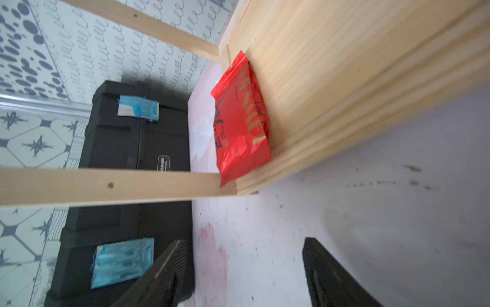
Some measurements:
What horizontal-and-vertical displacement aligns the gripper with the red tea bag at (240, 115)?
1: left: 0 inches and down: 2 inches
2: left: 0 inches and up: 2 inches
2
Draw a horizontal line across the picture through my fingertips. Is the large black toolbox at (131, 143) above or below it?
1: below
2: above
2
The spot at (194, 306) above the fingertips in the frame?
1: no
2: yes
1
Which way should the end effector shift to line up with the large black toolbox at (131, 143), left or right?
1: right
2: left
2
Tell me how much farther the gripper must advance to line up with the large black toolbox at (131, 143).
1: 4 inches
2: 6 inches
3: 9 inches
3
